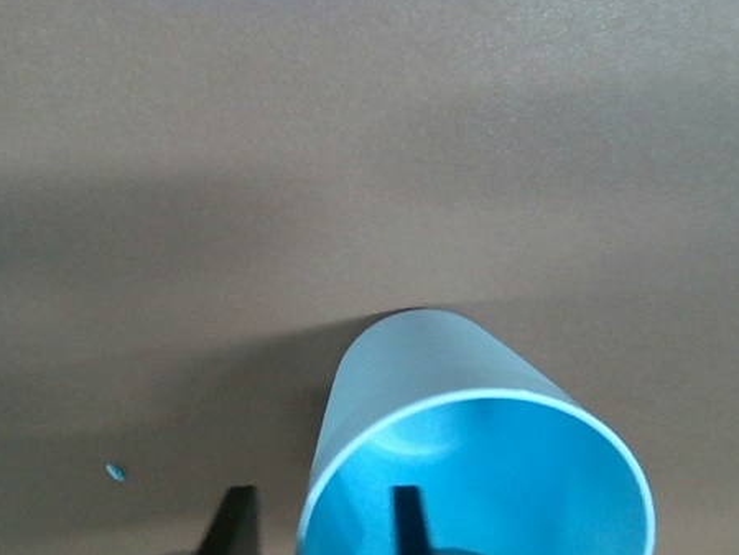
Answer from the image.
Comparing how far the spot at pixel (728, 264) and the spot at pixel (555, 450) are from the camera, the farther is the spot at pixel (728, 264).
